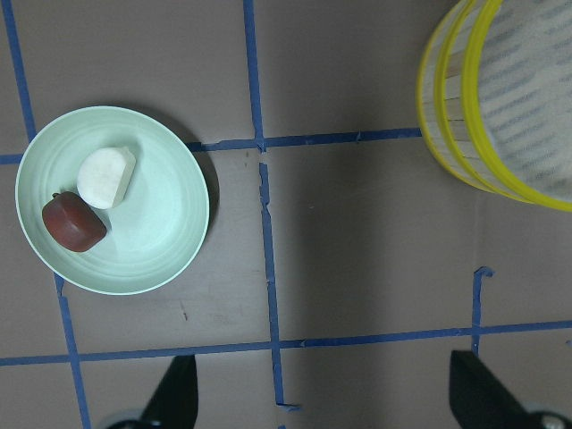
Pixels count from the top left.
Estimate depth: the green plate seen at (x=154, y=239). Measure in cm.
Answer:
46.4
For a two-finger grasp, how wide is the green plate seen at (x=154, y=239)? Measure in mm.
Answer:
199
